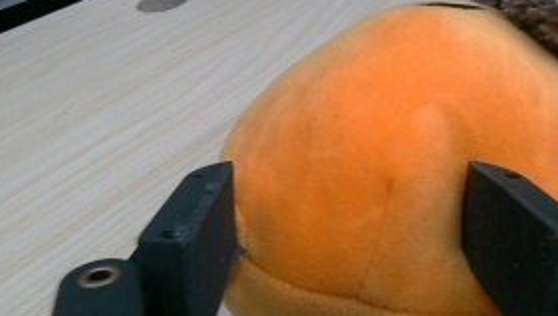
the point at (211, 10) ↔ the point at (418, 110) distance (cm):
33.9
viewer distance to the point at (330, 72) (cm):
10.4
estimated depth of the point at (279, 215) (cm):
9.8
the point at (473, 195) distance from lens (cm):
8.7
